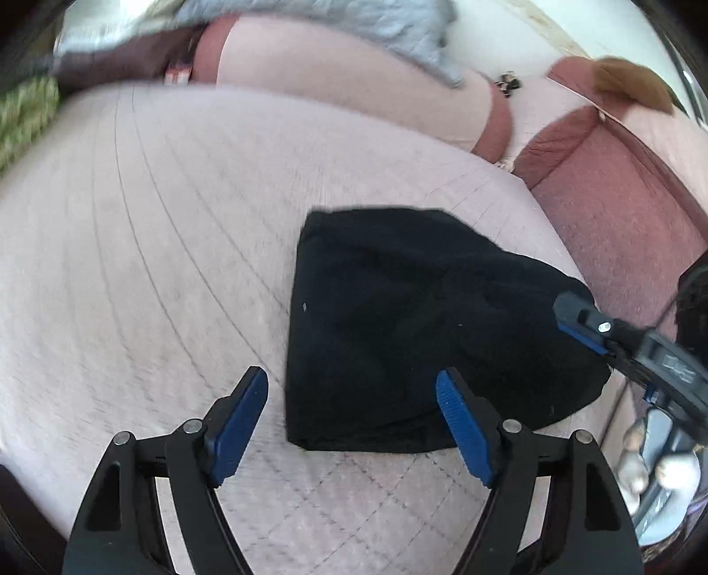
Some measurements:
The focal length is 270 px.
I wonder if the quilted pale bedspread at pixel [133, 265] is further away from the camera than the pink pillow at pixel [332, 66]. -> no
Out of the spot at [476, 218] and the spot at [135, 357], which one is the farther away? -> spot at [476, 218]
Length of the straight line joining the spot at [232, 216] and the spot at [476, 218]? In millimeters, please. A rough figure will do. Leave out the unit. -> 299
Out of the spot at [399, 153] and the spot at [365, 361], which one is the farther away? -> spot at [399, 153]
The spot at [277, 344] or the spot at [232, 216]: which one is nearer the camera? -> spot at [277, 344]
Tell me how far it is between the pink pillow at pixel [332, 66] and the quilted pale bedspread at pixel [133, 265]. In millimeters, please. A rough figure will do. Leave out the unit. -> 519
